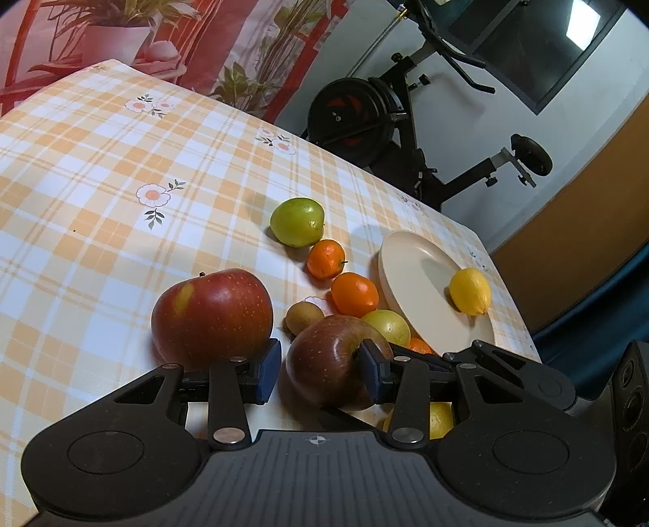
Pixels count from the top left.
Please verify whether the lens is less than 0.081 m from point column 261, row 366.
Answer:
No.
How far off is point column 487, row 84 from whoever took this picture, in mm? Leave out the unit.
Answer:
1076
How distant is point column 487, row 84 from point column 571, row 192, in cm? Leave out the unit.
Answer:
80.8
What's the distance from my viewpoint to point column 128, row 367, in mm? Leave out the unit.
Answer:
143
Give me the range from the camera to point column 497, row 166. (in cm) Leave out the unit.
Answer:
99.2
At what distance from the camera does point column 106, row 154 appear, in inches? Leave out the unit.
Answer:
8.6
